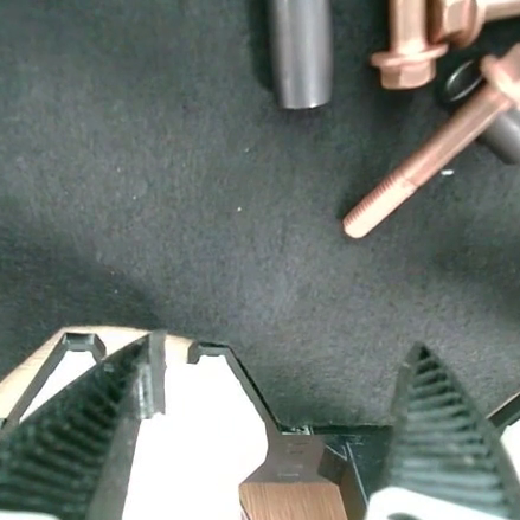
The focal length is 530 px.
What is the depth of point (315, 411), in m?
0.238
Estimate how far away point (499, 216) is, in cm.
19.0
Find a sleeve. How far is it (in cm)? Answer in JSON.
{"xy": [301, 49], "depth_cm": 14.5}
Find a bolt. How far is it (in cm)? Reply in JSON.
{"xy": [431, 147], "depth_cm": 16.0}
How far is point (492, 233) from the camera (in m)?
0.194
